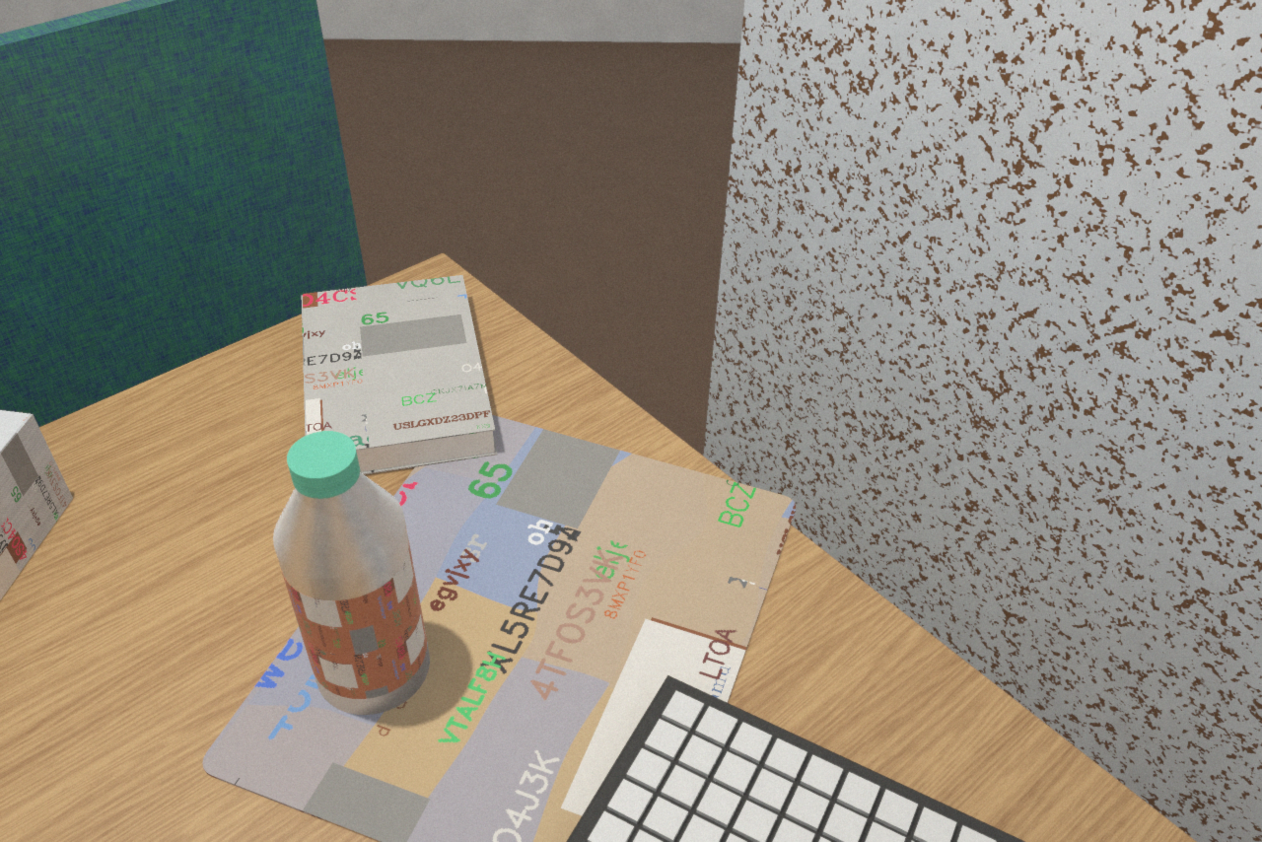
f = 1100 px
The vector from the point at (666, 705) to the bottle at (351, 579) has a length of 0.177 m.
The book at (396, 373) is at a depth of 0.741 m.
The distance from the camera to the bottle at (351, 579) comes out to 0.501 m.
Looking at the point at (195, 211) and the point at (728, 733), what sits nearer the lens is the point at (728, 733).
